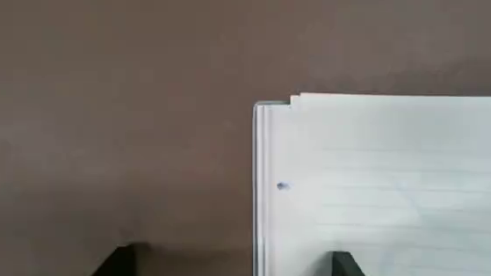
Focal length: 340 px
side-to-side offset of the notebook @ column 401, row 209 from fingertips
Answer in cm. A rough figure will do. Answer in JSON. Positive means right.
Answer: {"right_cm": 7}
